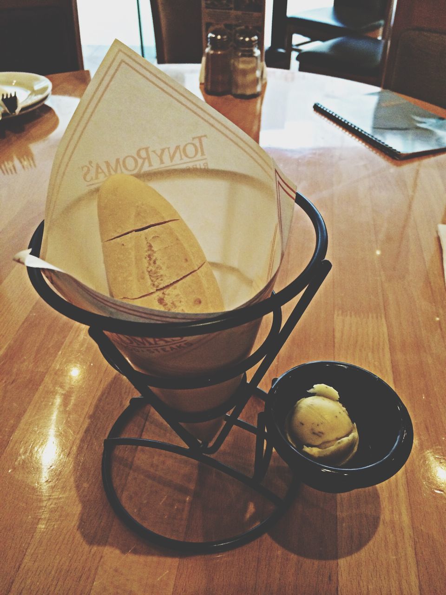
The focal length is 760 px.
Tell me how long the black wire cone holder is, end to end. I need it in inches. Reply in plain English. A ruler laid along the black wire cone holder would read about 8.3 in.
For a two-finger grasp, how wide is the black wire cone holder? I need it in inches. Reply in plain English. The real width of the black wire cone holder is roughly 5.8 in.
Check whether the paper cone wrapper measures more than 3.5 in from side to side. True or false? true
